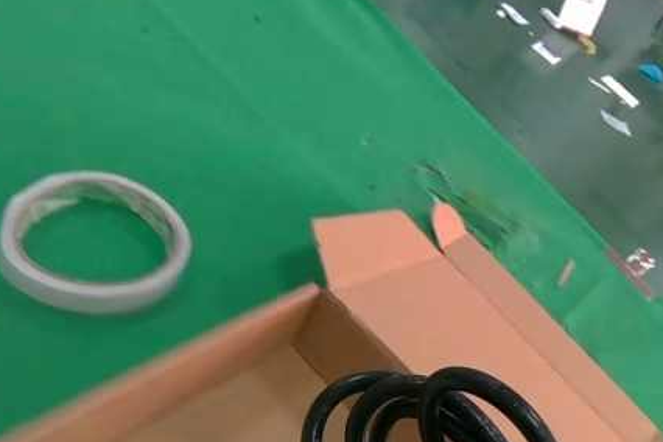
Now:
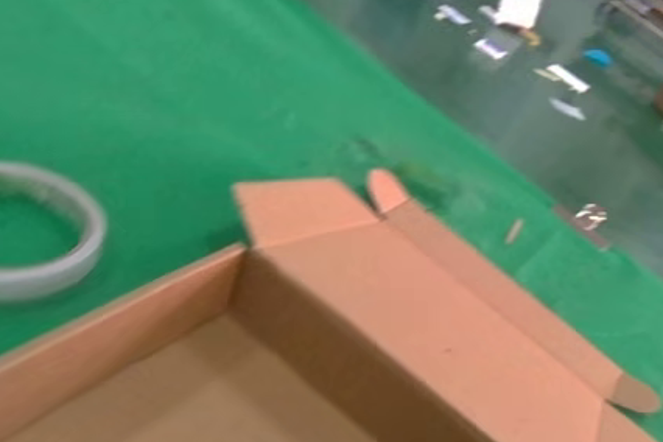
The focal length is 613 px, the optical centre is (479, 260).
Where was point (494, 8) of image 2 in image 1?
[555, 11]
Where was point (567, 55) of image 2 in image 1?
[620, 65]
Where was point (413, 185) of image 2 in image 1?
[474, 217]
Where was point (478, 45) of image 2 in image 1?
[535, 48]
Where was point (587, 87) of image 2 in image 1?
[637, 103]
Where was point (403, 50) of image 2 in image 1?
[460, 44]
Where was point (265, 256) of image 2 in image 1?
[336, 297]
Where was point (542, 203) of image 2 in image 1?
[594, 244]
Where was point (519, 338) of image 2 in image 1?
[563, 390]
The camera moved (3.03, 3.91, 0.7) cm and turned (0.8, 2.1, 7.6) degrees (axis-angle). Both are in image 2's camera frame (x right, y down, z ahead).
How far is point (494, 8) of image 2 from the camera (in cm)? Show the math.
In image 1: (555, 11)
Lens distortion: small
With the camera's turn undone = (555, 11) rotated by (-0.8, -2.1, -7.6) degrees = (499, 15)
Disparity in y = 15 - 8 = 7 px, too small to triangulate
Estimated depth ~ 411.1 cm
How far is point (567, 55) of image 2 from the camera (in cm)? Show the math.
In image 1: (620, 65)
Lens distortion: small
With the camera's turn undone = (620, 65) rotated by (-0.8, -2.1, -7.6) degrees = (570, 60)
Disparity in y = 60 - 55 = 5 px, too small to triangulate
Estimated depth ~ 412.0 cm
